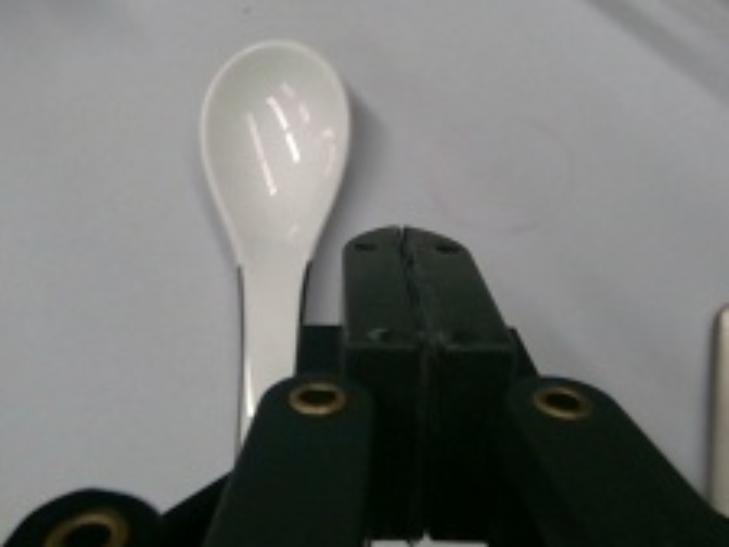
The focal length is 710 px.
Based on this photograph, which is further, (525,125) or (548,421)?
(525,125)

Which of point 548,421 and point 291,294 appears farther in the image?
point 291,294

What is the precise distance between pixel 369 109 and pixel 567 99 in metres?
0.058

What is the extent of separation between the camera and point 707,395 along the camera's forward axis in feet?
0.529

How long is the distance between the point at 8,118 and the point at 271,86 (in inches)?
3.94

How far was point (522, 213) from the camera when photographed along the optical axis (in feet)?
0.619

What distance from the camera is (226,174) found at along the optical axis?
0.668 ft

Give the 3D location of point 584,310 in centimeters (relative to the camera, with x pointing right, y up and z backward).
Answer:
(5.3, -0.9, -17.4)

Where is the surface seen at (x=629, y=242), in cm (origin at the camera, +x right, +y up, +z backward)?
(6.6, 0.8, -18.0)

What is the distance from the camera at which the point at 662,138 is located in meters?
0.194

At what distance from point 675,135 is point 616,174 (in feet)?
0.068

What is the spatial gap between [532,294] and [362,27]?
0.109 m

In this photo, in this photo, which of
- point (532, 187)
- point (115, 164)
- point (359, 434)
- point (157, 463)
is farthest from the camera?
point (115, 164)

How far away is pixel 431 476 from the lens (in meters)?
0.078

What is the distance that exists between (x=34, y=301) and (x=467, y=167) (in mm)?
128

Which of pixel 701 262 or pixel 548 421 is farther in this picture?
pixel 701 262

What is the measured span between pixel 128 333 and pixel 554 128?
130mm

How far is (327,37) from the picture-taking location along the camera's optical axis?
0.755ft

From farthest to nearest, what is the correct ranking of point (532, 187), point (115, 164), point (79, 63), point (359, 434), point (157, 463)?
point (79, 63), point (115, 164), point (532, 187), point (157, 463), point (359, 434)

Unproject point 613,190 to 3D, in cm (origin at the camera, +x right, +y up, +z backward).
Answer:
(6.5, 2.2, -18.8)

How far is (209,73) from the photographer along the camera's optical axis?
0.753 ft

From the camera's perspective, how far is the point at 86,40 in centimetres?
24.7

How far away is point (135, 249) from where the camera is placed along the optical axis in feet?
0.657
